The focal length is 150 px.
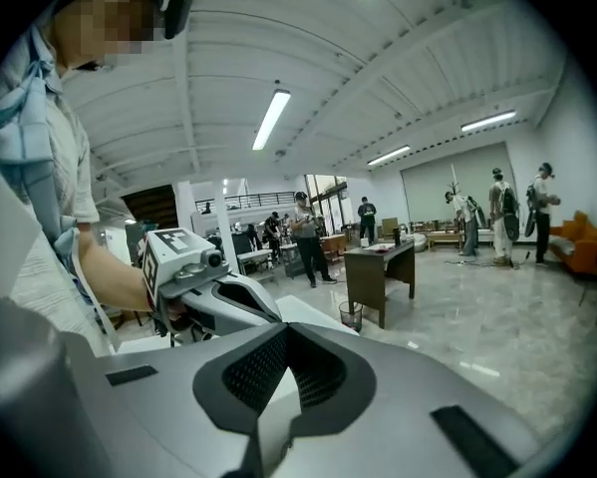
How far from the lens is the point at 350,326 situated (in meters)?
1.310

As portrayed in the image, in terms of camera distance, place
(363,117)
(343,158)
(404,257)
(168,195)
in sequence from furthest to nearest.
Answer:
(343,158), (168,195), (363,117), (404,257)

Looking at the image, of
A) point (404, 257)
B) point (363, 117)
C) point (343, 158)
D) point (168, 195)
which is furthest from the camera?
point (343, 158)

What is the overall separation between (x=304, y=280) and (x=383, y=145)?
358.9 centimetres

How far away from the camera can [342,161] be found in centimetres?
398.5

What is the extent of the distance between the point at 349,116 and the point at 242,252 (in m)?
3.515

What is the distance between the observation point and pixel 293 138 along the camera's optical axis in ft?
8.572

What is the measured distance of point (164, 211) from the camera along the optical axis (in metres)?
2.975

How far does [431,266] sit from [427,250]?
129.8cm

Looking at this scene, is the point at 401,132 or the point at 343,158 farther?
the point at 343,158

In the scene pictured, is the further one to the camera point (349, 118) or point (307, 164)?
point (307, 164)

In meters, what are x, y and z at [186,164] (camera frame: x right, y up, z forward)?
(-2.206, 1.535, 2.421)

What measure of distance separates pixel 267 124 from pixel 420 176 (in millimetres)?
4584

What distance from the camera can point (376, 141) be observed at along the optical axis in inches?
117.96

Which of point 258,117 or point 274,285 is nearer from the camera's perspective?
point 258,117

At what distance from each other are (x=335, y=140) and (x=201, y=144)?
2.583 metres

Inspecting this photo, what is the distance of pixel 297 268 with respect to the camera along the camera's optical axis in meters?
3.613

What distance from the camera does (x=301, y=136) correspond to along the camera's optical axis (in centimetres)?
248.5

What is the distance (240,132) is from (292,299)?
260.9 centimetres

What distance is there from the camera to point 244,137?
2255mm

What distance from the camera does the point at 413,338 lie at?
3.245 ft

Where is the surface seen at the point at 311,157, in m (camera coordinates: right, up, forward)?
(0.332, 2.041, 3.518)

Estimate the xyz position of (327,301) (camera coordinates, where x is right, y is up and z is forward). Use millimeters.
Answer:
(436, -930, 2107)
